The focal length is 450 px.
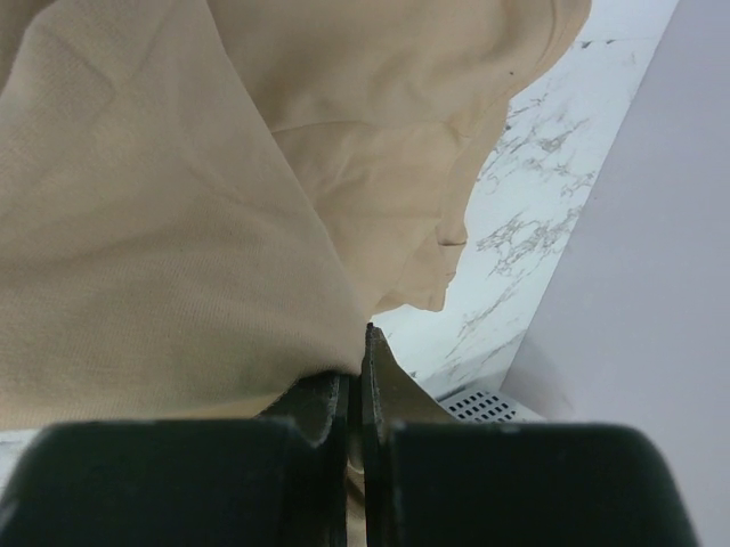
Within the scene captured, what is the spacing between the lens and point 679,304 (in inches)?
14.59

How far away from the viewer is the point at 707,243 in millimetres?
340

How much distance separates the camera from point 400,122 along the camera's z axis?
0.779ft

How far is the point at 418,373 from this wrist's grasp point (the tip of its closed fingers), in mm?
310

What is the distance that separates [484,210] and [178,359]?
274 mm

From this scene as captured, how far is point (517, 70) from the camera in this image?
24.7 centimetres

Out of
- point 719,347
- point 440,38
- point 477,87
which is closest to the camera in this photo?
point 440,38

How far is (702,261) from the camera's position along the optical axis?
34.7 cm

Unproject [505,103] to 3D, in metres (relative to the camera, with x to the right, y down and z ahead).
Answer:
(0.085, -0.103, 0.265)

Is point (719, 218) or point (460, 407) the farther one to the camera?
point (460, 407)

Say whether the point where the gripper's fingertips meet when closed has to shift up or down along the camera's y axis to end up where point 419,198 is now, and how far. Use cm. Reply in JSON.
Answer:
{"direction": "up", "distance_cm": 6.7}

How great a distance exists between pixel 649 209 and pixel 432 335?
0.698 feet

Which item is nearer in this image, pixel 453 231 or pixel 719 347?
pixel 453 231

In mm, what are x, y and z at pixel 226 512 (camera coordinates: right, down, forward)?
(-9, 16, 30)

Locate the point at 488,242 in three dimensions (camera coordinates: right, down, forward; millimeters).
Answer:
(104, -27, 369)

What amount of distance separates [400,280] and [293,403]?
0.774 feet

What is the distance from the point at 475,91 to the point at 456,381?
1.131ft

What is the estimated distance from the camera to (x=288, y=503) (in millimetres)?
37

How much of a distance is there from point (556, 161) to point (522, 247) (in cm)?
8.5

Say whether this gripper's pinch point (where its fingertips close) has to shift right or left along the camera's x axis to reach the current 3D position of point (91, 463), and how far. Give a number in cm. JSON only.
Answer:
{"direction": "left", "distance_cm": 1.8}

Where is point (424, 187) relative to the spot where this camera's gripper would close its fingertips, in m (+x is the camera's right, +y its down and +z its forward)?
(0.039, -0.074, 0.122)

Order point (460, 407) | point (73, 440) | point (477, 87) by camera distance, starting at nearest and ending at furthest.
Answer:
point (73, 440) < point (477, 87) < point (460, 407)

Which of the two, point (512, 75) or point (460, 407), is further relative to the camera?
point (460, 407)

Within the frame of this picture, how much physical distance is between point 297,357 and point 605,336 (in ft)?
1.361

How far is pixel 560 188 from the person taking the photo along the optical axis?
0.379 metres

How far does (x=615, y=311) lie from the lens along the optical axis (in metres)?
0.424

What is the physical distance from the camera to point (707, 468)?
0.385m
